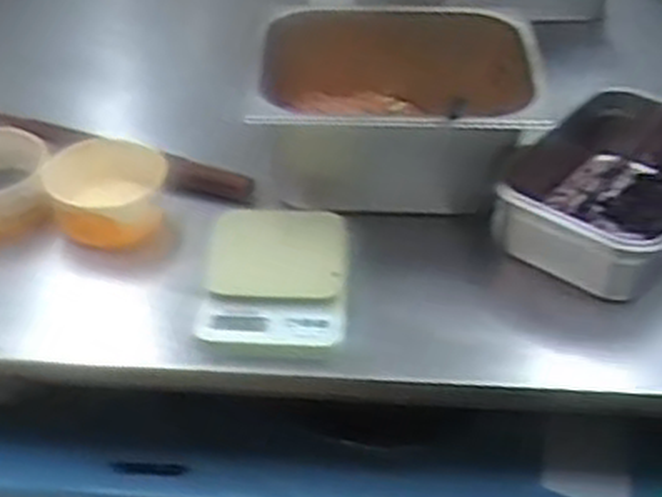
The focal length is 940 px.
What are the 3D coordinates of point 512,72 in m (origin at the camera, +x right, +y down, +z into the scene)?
(0.220, -0.213, 1.169)

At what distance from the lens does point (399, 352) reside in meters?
0.909

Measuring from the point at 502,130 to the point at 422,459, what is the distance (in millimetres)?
379

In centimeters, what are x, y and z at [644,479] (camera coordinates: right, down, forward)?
(34.8, 25.7, 106.4)

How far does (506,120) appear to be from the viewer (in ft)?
3.118

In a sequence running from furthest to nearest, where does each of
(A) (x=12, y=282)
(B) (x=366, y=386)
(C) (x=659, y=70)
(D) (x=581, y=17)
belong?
(D) (x=581, y=17)
(C) (x=659, y=70)
(A) (x=12, y=282)
(B) (x=366, y=386)

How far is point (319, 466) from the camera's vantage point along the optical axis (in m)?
1.075

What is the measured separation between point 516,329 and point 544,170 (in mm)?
280

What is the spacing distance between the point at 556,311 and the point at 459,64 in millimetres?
333

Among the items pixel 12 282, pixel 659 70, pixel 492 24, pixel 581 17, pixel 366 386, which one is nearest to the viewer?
pixel 366 386

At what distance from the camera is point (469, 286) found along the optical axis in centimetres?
100.0

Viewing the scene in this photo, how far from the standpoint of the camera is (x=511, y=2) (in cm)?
142.8

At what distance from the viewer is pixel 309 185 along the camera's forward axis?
105.5 centimetres

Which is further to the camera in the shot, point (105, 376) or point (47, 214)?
point (47, 214)

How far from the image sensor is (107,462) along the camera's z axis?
3.576 feet

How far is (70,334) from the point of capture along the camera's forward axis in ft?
3.045

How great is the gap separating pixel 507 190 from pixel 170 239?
35.5 centimetres

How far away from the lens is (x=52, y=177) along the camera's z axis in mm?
1016

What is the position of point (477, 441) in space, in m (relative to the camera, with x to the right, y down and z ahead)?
(0.163, 0.214, 1.054)

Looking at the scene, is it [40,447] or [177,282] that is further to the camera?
[40,447]

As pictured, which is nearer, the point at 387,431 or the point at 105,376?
the point at 105,376

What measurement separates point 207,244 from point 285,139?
13.6 cm

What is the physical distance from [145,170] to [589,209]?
502 mm
